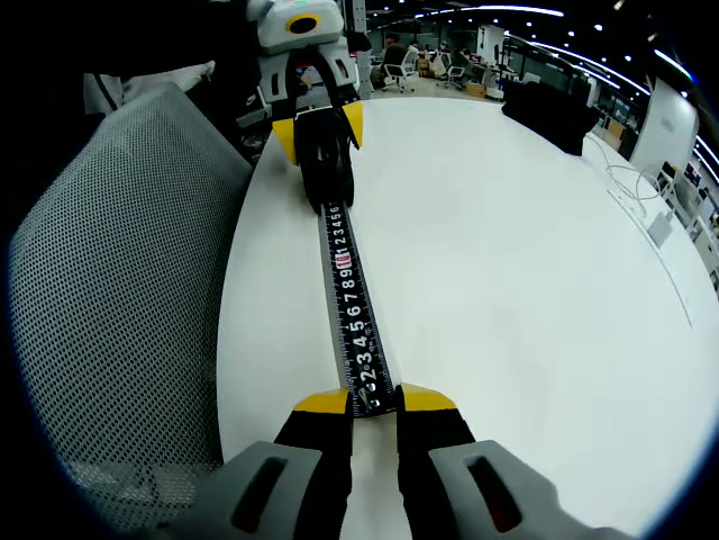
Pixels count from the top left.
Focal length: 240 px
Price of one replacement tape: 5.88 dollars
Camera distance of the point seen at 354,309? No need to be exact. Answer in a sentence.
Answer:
From the lens, the point seen at 354,309 is about 146 mm away.
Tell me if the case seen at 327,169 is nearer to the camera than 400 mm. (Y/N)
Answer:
Y
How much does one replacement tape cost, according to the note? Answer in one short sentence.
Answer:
One replacement tape costs 5.88 dollars.
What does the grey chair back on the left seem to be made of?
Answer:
Woven mesh fabric
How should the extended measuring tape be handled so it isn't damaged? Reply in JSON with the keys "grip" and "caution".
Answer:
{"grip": "hold the end of the tape gently between the fingertips", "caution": "avoid bending or twisting the tape, and do not let it snap back"}
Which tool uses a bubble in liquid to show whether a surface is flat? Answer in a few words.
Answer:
A spirit level
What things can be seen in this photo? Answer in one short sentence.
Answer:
There is a white table with a black measuring tape on it, two grippers with yellow parts, a grey mesh chair back, a black object, a cable and some office chairs.
